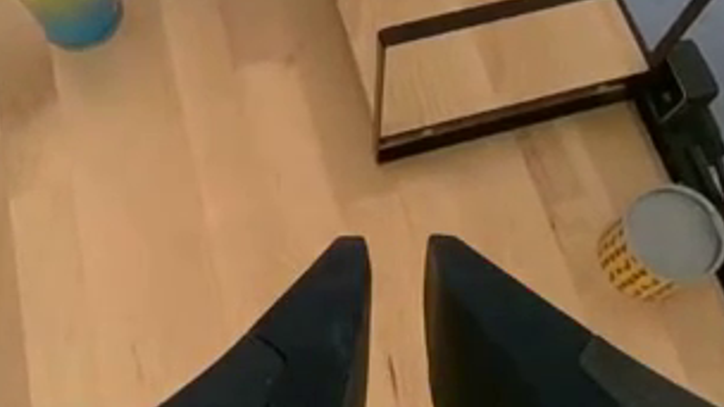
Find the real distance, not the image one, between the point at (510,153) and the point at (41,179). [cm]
35.3 centimetres
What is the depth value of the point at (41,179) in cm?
56.9 centimetres
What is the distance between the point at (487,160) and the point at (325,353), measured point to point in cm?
51.7 centimetres
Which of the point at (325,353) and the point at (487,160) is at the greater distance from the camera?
the point at (487,160)
